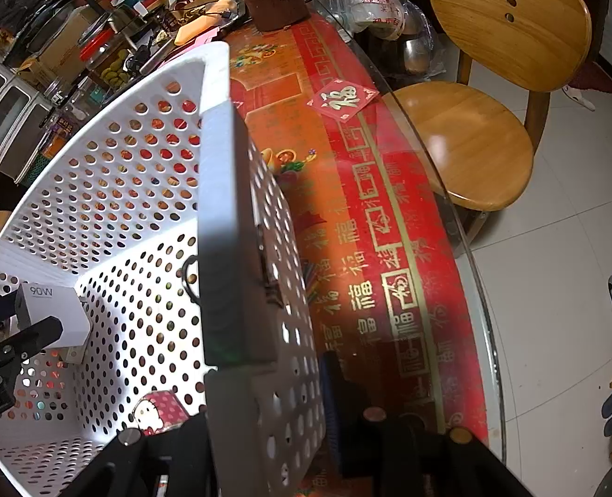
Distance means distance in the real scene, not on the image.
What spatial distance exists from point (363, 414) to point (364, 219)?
143 millimetres

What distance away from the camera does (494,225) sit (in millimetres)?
881

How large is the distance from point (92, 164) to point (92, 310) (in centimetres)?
16.4

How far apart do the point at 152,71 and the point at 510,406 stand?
4.237ft

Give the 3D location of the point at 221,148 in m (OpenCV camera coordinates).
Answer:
(-0.021, -0.026, 0.067)

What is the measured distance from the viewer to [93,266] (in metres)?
0.251

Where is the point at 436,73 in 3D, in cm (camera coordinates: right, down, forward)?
(41.8, -57.4, 72.8)

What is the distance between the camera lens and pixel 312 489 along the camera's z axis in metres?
0.134

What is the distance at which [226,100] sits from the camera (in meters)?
0.076

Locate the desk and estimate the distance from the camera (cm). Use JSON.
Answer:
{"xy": [371, 253], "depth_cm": 18.6}

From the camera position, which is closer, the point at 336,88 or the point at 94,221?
the point at 94,221

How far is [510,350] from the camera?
72.2 cm

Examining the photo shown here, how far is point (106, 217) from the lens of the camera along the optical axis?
19.9 centimetres

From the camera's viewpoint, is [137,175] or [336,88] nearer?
[137,175]

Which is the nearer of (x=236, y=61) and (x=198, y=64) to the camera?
(x=198, y=64)

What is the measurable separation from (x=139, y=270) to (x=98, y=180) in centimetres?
9.3

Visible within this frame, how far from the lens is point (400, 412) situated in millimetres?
144

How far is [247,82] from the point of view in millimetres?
309
